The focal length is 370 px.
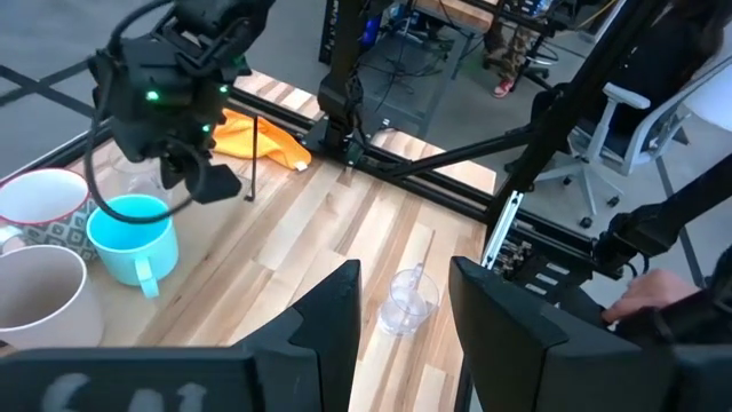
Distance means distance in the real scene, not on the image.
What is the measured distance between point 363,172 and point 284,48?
2.11 meters

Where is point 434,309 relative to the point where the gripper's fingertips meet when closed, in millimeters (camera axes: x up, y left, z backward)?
(-143, -94, -493)

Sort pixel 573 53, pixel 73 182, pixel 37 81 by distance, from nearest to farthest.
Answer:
pixel 73 182
pixel 37 81
pixel 573 53

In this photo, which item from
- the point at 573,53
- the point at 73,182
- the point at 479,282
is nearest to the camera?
the point at 479,282

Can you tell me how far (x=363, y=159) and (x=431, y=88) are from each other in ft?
6.13

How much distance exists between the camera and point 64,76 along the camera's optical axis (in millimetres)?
1917

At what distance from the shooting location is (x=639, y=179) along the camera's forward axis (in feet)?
8.28

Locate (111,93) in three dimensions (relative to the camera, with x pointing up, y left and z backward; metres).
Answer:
(0.113, 0.251, -0.356)

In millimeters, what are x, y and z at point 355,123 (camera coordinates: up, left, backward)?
(167, 28, -717)

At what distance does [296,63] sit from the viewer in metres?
2.44

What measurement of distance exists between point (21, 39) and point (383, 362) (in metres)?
2.69

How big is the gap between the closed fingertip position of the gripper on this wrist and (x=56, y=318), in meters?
0.36

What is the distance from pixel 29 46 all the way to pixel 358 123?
2.34m

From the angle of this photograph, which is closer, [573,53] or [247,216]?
[247,216]

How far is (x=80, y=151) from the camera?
63.6 cm

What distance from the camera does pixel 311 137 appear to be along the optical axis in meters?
0.78

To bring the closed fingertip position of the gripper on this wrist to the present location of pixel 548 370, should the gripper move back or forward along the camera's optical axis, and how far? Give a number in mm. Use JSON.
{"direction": "back", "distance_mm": 52}

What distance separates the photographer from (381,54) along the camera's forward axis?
2.56 meters

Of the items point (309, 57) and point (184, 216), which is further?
point (309, 57)

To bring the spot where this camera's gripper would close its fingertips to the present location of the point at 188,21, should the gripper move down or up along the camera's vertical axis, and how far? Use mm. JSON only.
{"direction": "up", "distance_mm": 210}

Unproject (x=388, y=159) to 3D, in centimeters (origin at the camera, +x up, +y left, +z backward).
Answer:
(10.9, -4.0, -80.9)

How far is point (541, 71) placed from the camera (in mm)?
3140

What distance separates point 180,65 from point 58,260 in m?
0.22

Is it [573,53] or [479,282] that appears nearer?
[479,282]

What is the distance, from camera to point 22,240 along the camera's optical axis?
0.38 meters

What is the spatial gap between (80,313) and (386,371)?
368mm

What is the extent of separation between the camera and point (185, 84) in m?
0.37
